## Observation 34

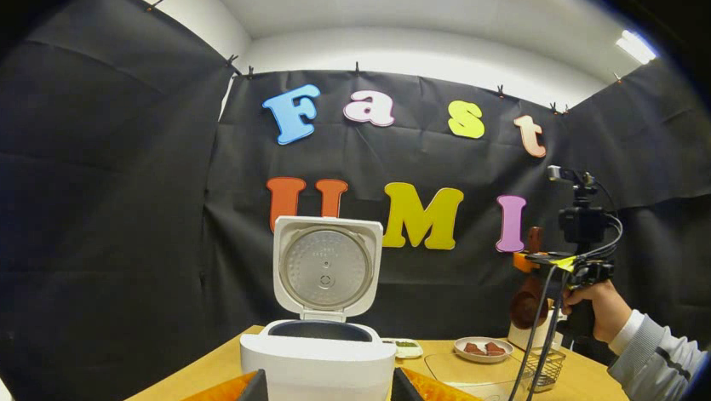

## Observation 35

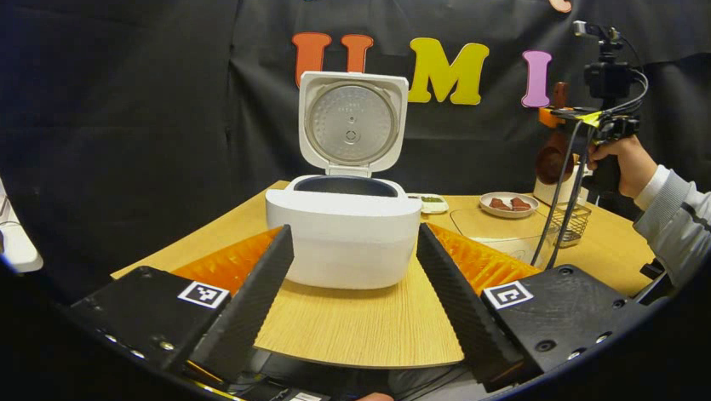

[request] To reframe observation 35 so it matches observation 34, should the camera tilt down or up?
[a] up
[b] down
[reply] [a]
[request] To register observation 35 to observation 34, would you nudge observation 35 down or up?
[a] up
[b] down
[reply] [b]
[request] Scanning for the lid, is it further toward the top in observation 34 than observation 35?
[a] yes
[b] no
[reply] [b]
